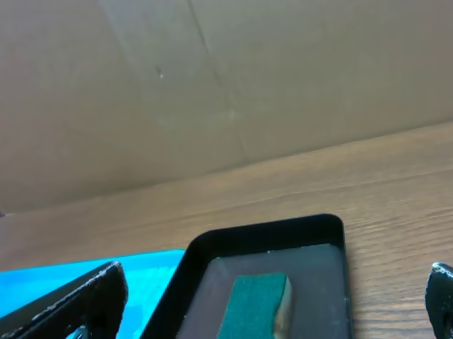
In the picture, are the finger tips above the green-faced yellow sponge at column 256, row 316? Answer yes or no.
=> Yes
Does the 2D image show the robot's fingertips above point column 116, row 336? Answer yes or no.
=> Yes
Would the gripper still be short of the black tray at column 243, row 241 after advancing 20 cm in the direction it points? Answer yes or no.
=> Yes
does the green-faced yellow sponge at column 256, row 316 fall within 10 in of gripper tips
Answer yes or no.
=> Yes
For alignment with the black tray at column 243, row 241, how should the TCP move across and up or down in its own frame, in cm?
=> 4.0 cm to the left / 18.0 cm down
